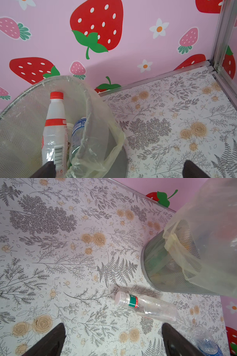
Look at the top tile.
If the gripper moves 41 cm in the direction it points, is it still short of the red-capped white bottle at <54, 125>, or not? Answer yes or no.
no

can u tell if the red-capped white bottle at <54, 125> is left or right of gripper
That's left.

